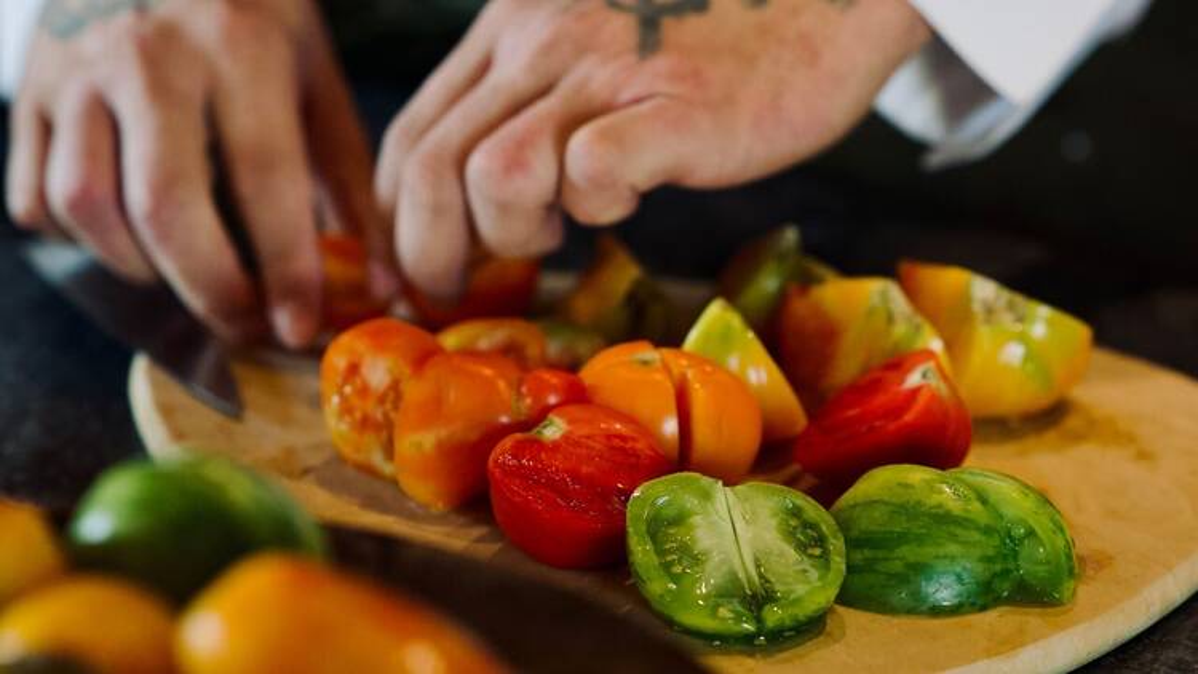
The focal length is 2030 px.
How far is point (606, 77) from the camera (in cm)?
69.1
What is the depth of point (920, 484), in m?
0.563
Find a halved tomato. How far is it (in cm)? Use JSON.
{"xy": [1000, 340], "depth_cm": 68.0}
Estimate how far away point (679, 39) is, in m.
0.695
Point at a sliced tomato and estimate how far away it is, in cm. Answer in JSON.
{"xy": [572, 484], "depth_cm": 57.4}
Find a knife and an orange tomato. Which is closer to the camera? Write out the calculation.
Knife: pixel (141, 321), depth: about 75.6 cm
Orange tomato: pixel (467, 422), depth: about 61.1 cm
Comparison: 61.1 < 75.6
Closer to the camera: orange tomato
